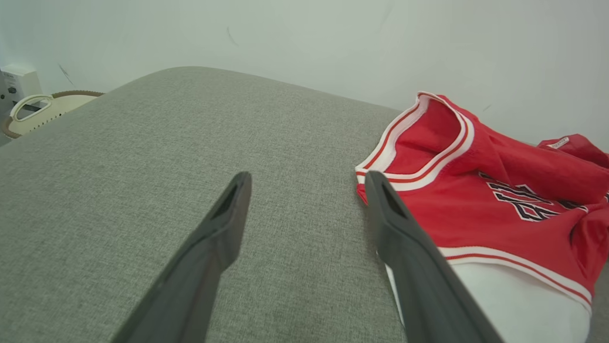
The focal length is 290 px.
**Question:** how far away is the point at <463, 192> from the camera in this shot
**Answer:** Its depth is about 25 cm.

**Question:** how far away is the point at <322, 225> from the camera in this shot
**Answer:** Its depth is about 21 cm.

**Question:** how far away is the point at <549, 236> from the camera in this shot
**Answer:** Its depth is about 21 cm.

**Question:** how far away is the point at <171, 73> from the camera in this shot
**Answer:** Its depth is about 42 cm.

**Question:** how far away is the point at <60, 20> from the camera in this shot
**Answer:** Its depth is about 59 cm.

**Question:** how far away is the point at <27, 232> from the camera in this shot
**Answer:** Its depth is about 18 cm.

